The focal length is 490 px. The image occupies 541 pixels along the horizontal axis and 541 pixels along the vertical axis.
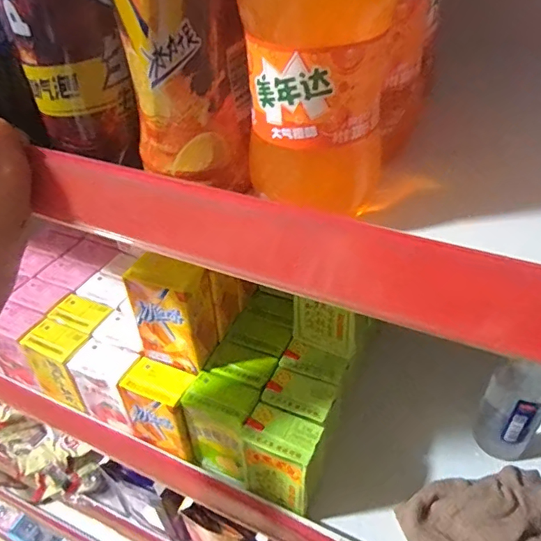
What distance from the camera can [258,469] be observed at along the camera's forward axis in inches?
17.65

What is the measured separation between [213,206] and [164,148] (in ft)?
0.128

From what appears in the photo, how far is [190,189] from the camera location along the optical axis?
9.36 inches

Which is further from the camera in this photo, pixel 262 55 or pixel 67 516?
pixel 67 516

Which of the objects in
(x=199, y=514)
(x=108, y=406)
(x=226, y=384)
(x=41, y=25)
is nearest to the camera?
(x=41, y=25)

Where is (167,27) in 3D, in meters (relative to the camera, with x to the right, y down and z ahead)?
(-0.043, -0.101, 0.203)

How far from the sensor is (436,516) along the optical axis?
438mm

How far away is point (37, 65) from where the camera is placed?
0.792 ft

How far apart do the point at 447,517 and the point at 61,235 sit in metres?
0.559

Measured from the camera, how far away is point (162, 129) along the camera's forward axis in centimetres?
23.4

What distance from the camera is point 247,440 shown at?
0.424 meters

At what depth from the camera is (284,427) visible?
16.91 inches

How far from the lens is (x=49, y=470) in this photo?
75.7cm

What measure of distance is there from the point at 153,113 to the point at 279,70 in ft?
0.239

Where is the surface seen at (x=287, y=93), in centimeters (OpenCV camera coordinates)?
(0.7, -7.0, 19.2)

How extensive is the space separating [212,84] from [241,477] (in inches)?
15.43

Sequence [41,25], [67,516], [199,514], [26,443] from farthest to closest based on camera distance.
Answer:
[67,516] → [26,443] → [199,514] → [41,25]

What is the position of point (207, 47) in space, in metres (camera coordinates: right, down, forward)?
(-0.027, -0.097, 0.213)

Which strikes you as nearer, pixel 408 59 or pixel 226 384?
pixel 408 59

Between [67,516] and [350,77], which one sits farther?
[67,516]

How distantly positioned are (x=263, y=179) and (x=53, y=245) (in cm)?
49.3

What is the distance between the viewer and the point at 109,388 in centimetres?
48.5

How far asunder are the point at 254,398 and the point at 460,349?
24.3 cm
